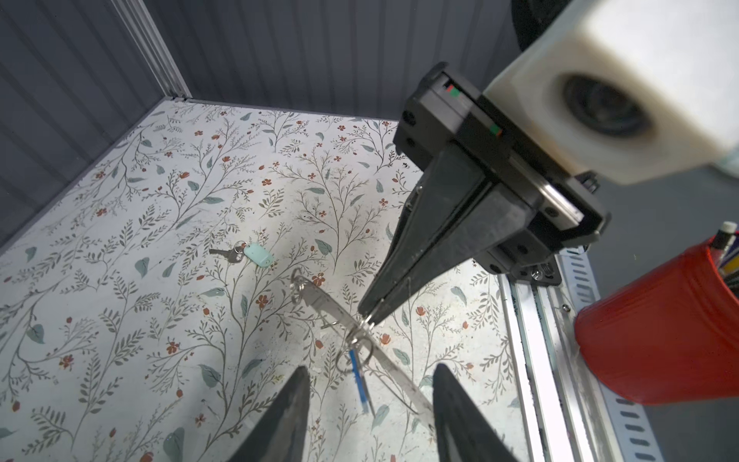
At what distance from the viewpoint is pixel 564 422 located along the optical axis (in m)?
0.275

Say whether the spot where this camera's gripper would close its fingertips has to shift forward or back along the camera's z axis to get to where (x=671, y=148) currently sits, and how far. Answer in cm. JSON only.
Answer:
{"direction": "back", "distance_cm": 4.3}

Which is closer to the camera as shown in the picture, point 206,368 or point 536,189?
point 536,189

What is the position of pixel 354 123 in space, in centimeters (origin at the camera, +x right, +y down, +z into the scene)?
(-3.4, -21.9, 56.5)

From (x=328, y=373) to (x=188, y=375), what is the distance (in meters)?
0.156

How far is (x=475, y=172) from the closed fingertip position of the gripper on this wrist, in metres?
0.088

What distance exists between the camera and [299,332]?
31.9cm

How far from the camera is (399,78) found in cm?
57.1

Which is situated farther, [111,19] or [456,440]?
[111,19]

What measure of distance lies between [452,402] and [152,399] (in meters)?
0.347

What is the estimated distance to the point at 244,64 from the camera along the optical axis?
595 mm

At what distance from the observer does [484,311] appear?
0.338 m

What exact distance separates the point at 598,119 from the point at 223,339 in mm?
371

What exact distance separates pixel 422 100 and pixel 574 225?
0.275 ft

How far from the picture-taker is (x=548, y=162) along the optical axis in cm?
11.2

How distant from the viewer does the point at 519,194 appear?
4.18 inches

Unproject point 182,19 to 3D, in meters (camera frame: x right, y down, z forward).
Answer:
(-0.394, -0.416, 0.544)

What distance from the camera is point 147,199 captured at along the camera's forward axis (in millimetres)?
432

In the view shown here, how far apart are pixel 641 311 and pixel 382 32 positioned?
1.847 ft

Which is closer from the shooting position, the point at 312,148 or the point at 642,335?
the point at 642,335

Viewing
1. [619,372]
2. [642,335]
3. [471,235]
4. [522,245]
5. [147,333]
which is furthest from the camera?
[147,333]

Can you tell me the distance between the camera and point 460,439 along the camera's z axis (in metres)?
0.067

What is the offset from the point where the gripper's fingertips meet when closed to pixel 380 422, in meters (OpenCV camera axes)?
(0.012, 0.135, 0.175)

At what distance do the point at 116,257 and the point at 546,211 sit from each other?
513 mm

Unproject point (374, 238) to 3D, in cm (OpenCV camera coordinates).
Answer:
(0.7, 1.1, 39.8)

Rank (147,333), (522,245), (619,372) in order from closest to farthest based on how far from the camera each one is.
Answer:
(522,245)
(619,372)
(147,333)

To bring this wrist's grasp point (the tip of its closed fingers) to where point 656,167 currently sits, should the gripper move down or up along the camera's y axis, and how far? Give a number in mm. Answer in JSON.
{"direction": "up", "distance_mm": 64}
